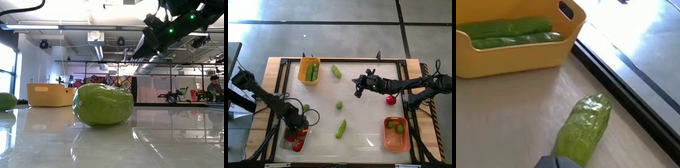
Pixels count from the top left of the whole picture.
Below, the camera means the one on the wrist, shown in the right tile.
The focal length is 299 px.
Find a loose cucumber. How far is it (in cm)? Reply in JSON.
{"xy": [582, 129], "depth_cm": 30.7}
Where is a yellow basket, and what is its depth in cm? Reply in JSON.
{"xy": [503, 20], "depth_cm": 44.9}
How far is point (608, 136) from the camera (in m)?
0.370
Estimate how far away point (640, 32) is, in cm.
259.3
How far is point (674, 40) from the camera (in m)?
2.601
